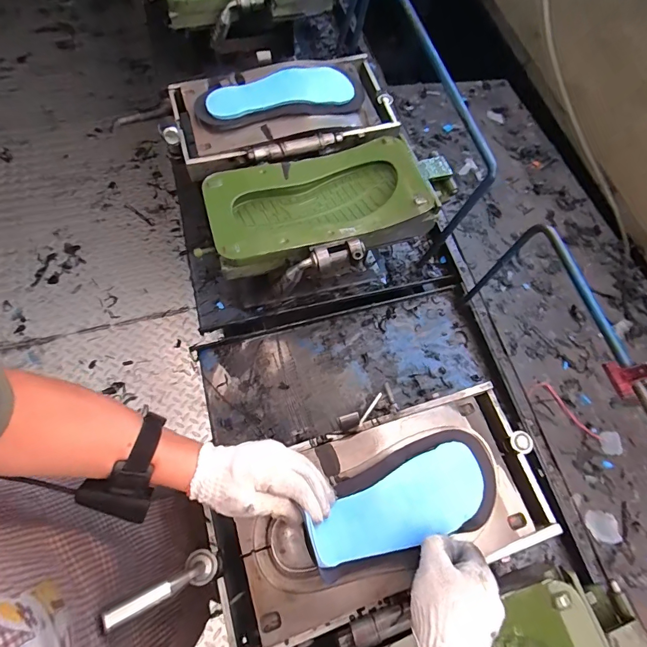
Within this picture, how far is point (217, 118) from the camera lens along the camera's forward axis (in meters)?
0.63

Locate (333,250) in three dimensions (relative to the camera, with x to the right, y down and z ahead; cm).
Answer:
(1.4, -10.5, 55.7)

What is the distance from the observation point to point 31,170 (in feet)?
5.01

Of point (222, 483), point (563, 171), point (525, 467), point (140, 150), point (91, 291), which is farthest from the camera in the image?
point (140, 150)

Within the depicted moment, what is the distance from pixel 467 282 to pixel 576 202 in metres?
0.48

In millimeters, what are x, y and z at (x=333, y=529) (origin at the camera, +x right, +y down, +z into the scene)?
(11, 223, 416)

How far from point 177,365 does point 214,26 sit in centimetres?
96.5

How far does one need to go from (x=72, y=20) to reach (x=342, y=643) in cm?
243.5

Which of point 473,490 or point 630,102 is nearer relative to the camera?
point 473,490

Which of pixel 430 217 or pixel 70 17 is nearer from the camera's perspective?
pixel 430 217

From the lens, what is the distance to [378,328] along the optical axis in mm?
702

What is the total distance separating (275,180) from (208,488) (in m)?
0.45

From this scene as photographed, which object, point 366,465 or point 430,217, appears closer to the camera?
point 366,465

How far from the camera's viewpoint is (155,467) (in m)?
0.38

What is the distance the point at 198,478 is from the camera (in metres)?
0.39

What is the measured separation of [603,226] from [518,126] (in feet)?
1.22

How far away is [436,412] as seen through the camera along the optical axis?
49.0 cm

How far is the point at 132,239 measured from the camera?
1481 mm

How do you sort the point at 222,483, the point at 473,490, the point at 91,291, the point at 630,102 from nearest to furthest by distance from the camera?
the point at 222,483 → the point at 473,490 → the point at 630,102 → the point at 91,291

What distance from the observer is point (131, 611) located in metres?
0.37

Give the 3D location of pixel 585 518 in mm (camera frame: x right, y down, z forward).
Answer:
(438, 327, 646)

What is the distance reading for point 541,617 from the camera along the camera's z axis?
1.346ft

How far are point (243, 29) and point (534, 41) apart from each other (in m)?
0.76
